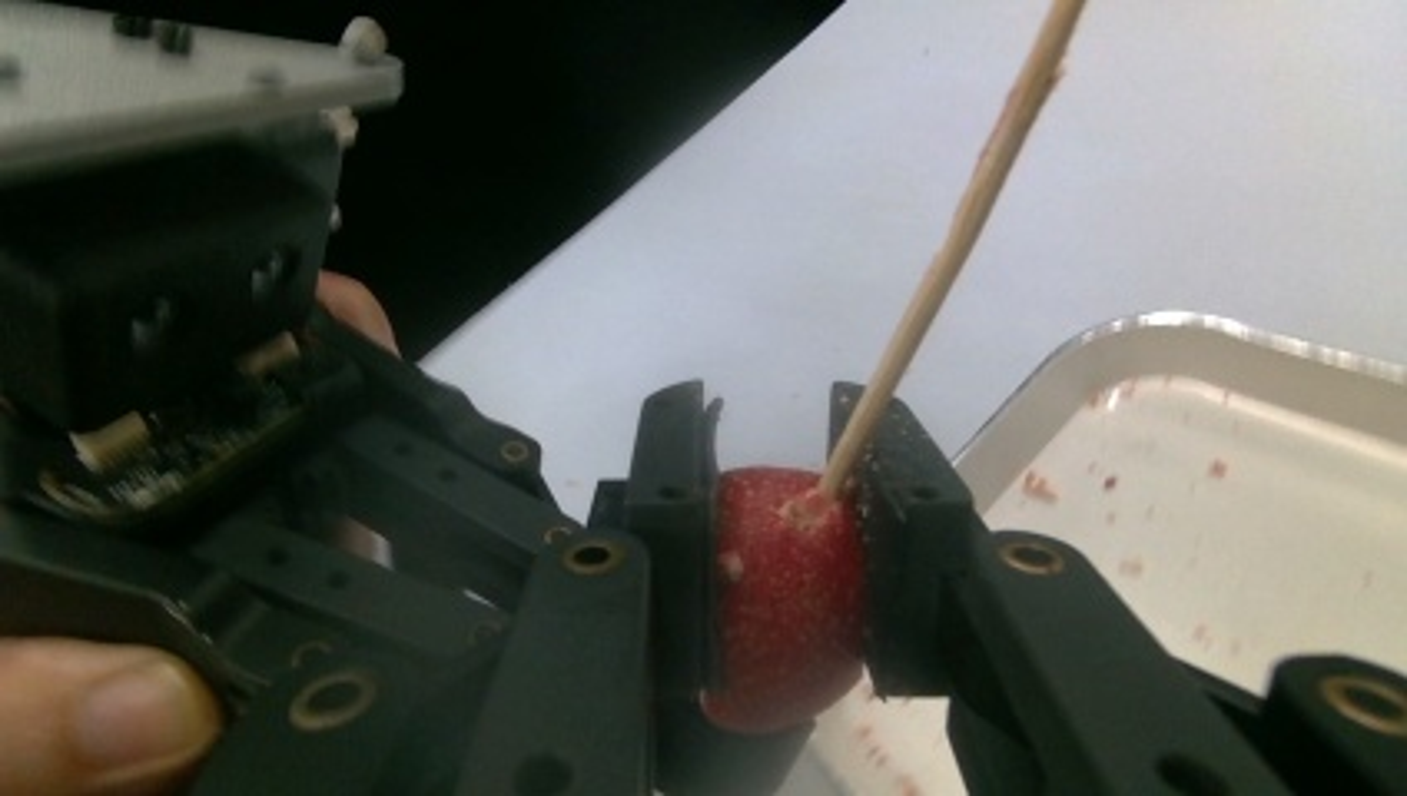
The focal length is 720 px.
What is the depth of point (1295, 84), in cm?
25.3
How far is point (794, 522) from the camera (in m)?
0.08
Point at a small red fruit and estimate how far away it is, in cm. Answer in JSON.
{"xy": [788, 532], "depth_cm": 8.3}
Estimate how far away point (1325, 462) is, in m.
0.17
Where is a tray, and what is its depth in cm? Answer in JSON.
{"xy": [1192, 446], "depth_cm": 18.4}
